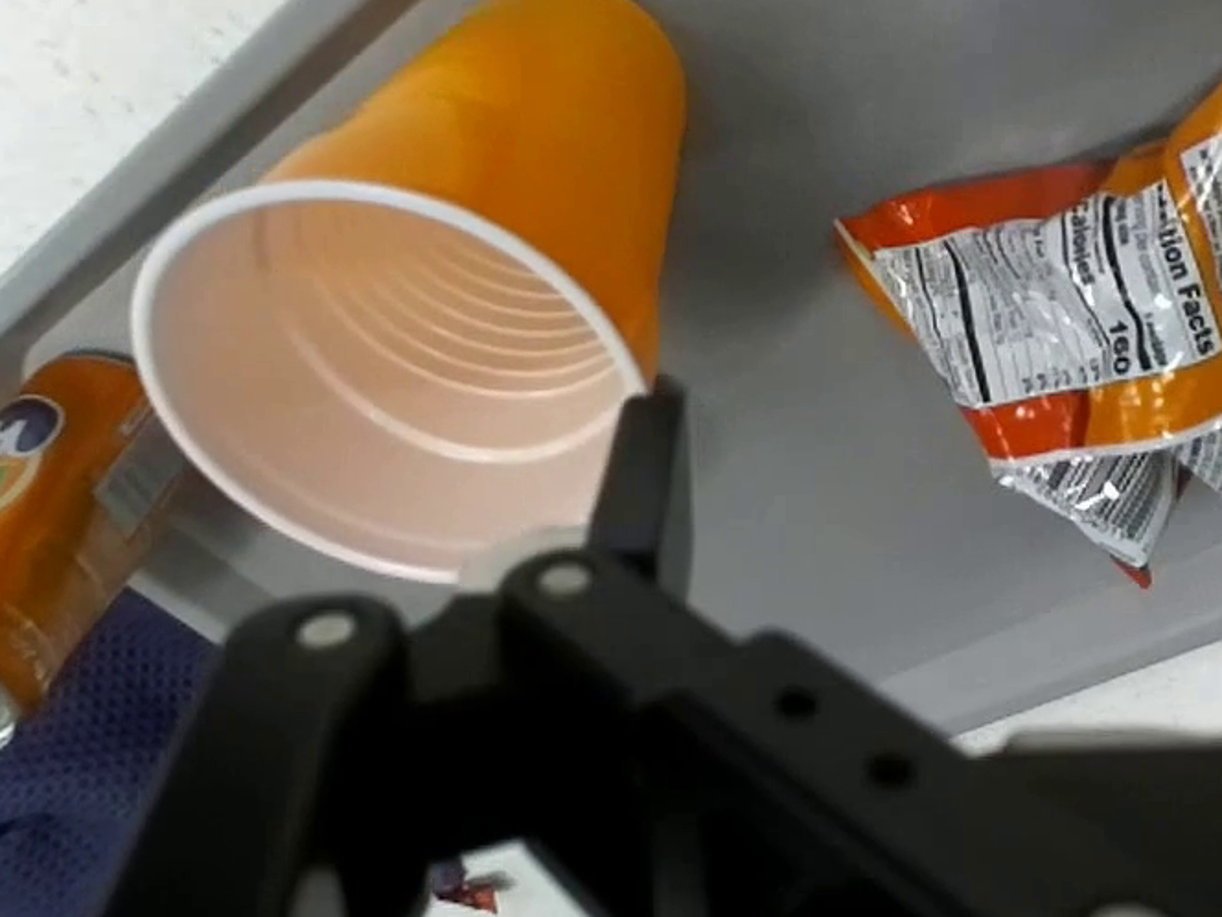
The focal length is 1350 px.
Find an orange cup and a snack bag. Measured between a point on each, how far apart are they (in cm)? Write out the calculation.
Orange cup: pixel (396, 301), depth: about 28.4 cm
Snack bag: pixel (1101, 288), depth: about 31.6 cm
Difference across the image: about 15.6 cm
Depth difference = 31.6 - 28.4 = 3.2 cm
Distance = sqrt(difference across the image^2 + depth difference^2) = sqrt(15.6^2 + 3.2^2) = 15.9 cm
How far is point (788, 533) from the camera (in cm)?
41.0
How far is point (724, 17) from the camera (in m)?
0.31
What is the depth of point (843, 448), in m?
0.39
